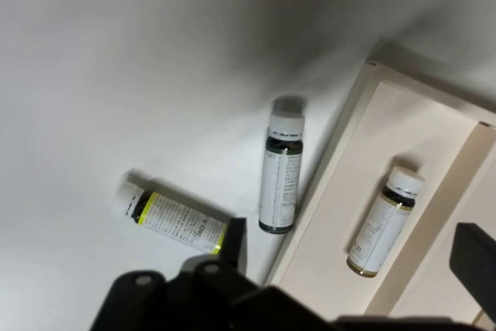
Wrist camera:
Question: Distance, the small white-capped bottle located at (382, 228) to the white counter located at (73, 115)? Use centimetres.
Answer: 21 centimetres

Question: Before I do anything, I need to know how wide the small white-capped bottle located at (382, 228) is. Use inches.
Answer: 1 inch

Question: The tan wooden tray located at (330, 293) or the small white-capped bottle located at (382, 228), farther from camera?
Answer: the tan wooden tray

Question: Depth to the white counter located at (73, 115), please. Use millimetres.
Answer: 244 millimetres

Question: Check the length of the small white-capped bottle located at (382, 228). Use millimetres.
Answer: 80 millimetres

